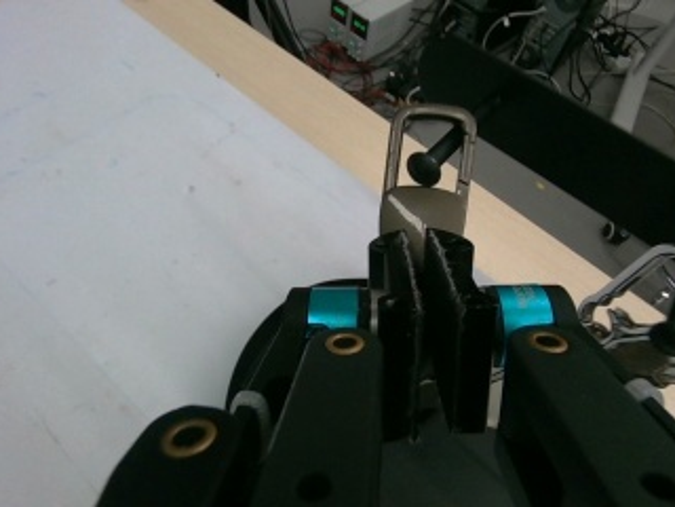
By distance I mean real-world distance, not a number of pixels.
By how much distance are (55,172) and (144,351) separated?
0.15 metres

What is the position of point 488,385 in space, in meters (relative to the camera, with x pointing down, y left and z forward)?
(0.023, -0.026, 0.078)

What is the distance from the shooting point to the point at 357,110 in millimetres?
413

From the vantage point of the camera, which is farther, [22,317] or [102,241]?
[102,241]

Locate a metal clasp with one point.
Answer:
(429, 174)

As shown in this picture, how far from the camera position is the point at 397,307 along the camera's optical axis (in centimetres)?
8.1

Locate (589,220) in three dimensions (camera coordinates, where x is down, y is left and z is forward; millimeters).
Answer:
(-88, -677, 1183)

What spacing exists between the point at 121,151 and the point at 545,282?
0.32m

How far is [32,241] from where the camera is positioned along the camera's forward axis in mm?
296

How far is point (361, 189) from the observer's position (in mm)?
344

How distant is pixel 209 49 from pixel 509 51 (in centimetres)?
132.7

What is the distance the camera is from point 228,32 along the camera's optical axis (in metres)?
0.45

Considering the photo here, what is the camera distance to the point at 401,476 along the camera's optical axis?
24.1cm

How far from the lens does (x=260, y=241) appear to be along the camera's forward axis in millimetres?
311

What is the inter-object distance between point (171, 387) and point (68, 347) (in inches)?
2.44

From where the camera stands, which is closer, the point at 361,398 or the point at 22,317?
the point at 361,398

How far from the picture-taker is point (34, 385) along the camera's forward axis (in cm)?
25.1

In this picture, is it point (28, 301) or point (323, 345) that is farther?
point (28, 301)
